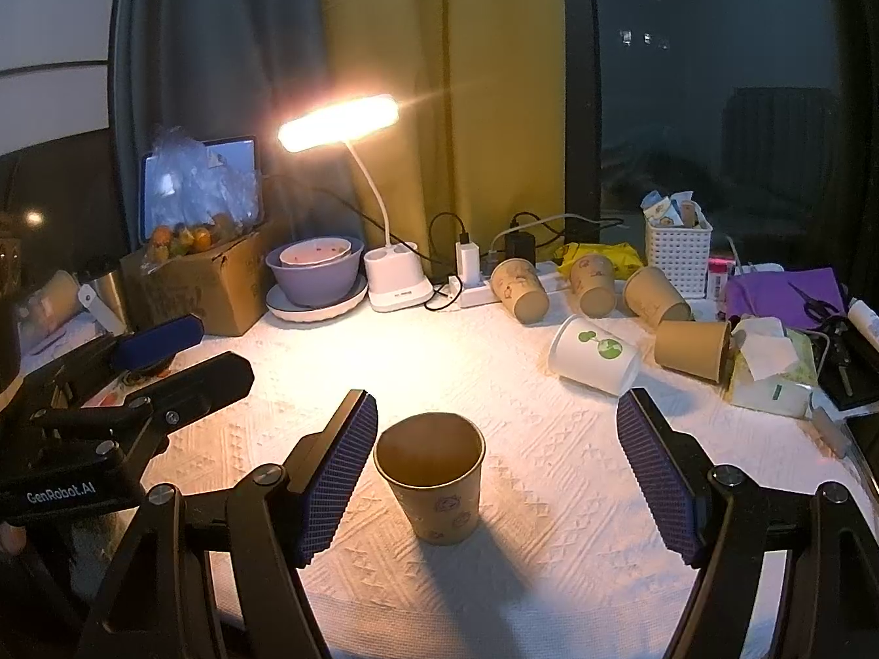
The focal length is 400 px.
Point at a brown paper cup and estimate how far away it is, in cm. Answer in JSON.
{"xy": [515, 281], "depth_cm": 56.3}
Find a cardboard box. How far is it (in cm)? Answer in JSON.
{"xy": [224, 284], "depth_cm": 48.1}
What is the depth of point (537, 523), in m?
0.27
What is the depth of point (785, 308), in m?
0.47
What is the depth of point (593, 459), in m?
0.32
